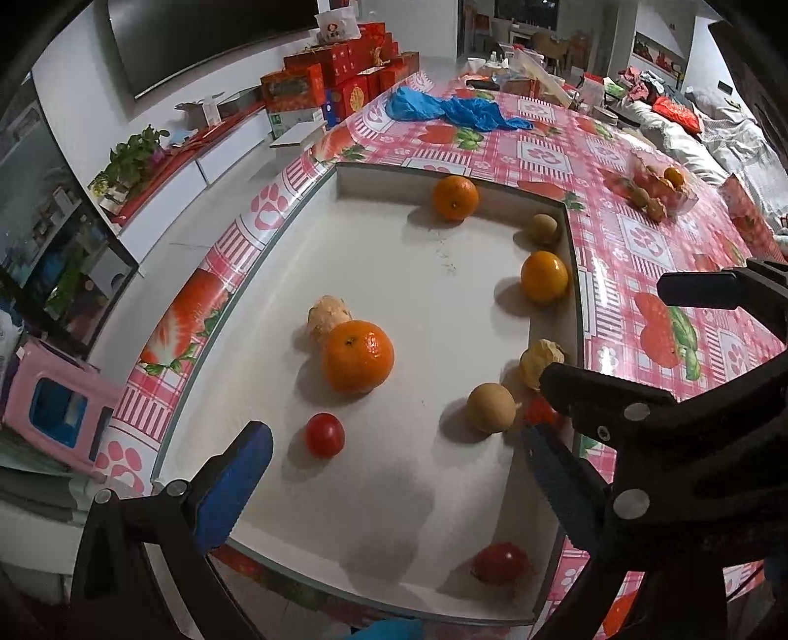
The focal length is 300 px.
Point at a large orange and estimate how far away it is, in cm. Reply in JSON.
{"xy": [357, 363], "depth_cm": 15.1}
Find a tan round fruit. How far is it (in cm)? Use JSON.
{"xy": [491, 409], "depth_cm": 14.4}
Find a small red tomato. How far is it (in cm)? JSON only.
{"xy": [324, 432], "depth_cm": 14.4}
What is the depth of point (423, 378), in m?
0.177
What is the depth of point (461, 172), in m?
0.294
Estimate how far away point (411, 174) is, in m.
0.237
